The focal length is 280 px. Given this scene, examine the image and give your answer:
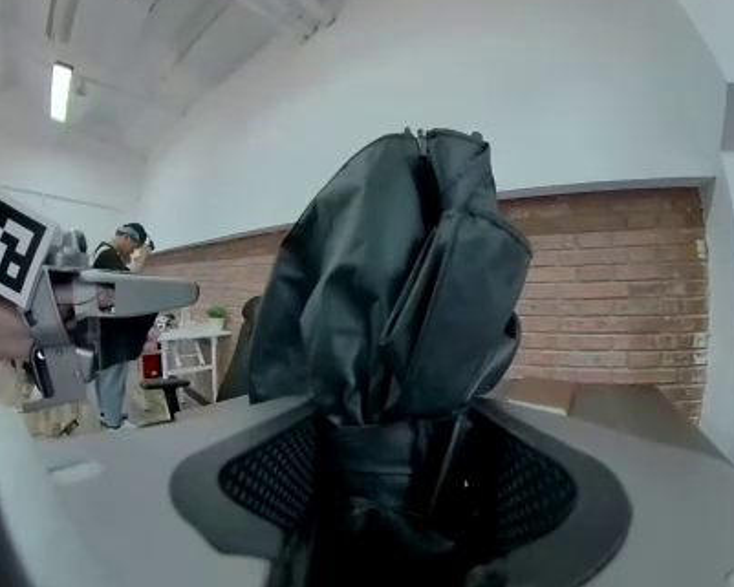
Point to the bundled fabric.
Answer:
(403,275)

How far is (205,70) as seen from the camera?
1.933m

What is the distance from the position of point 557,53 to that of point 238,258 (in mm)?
2081

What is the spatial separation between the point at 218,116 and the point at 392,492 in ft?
9.285

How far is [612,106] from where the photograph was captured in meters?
0.543

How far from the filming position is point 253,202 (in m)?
1.542

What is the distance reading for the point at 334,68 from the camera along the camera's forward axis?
3.980ft

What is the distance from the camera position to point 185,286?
229mm

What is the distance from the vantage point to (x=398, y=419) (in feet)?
0.301

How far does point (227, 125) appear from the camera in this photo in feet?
6.119

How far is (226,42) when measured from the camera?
1.638 metres

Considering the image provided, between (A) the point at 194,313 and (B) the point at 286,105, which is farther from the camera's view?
(A) the point at 194,313

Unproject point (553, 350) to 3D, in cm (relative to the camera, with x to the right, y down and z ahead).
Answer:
(60.8, 20.1, 79.0)

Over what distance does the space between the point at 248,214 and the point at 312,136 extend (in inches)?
24.43

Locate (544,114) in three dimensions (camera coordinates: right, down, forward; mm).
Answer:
(571, -576, 673)

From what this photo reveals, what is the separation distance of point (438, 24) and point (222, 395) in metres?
2.022

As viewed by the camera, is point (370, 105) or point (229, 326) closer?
point (370, 105)

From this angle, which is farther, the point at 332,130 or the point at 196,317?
the point at 196,317
